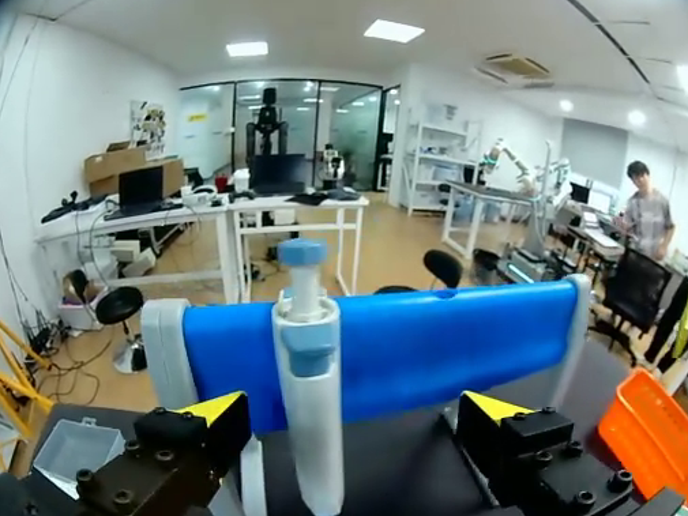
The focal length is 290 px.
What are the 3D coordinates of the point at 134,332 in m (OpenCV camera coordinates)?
(-1.424, 0.459, 1.529)

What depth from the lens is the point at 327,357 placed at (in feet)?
0.317

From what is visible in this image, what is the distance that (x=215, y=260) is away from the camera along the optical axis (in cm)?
260.9

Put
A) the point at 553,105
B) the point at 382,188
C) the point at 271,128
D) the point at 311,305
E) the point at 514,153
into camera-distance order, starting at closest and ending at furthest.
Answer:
the point at 311,305 → the point at 514,153 → the point at 271,128 → the point at 553,105 → the point at 382,188

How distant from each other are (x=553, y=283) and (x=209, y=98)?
238.44 inches

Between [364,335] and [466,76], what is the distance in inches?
207.16

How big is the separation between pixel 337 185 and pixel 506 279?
5.979 feet

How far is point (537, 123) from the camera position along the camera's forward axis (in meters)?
4.330

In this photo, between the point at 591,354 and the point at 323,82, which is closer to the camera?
the point at 591,354

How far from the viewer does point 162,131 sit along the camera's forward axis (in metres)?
3.778

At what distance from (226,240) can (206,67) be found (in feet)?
15.010

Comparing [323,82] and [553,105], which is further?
[323,82]

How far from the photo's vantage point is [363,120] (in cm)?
535.4

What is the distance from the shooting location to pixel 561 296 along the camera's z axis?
0.167 meters

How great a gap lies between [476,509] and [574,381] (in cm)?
34.8

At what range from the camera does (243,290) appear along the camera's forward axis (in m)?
1.743

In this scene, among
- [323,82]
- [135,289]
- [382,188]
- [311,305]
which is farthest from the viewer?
[382,188]

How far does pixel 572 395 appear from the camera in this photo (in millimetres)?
359

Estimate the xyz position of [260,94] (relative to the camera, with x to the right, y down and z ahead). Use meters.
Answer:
(-1.592, -3.191, 4.784)

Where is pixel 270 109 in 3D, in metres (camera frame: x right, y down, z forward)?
(-0.725, -1.488, 2.539)

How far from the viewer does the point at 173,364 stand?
0.109 m

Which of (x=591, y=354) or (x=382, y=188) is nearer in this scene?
(x=591, y=354)

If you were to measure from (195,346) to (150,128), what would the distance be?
475.3cm
